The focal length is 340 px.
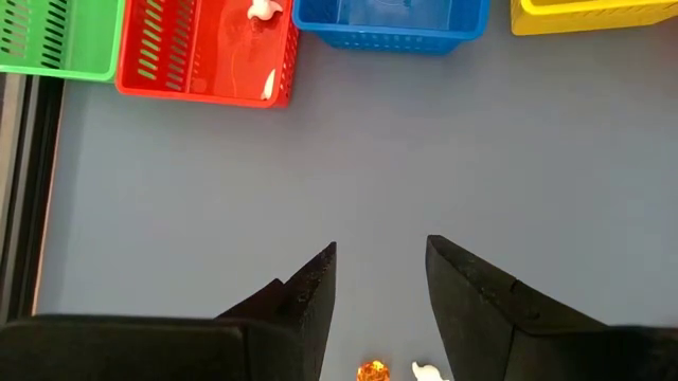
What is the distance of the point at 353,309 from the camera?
254 mm

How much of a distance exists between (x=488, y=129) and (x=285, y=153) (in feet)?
0.492

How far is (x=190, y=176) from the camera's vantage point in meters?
0.275

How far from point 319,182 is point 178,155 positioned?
119 millimetres

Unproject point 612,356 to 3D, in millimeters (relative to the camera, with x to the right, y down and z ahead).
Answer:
(32, 19, 39)

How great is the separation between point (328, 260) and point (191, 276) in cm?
22.6

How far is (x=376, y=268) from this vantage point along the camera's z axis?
0.827ft

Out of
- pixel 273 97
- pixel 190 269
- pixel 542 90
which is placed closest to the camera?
pixel 273 97

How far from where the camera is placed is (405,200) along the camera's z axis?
0.250 metres

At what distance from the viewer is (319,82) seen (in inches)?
10.29

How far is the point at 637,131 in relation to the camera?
0.751 feet

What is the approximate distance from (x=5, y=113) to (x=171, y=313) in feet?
0.703

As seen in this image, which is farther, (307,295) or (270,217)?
(270,217)

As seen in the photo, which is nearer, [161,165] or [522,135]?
[522,135]

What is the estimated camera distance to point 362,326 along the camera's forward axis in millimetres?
253

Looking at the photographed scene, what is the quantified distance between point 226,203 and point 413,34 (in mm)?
182

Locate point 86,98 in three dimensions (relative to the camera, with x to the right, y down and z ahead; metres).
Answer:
(-0.219, -0.082, 0.291)

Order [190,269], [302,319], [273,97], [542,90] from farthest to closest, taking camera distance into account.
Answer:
[190,269] > [542,90] > [273,97] > [302,319]

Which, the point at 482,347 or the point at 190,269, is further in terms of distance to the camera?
the point at 190,269

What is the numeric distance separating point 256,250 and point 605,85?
0.275m

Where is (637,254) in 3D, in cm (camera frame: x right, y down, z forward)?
(19.8, 4.1, 22.7)

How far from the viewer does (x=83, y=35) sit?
287 mm

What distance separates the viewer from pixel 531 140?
0.238m
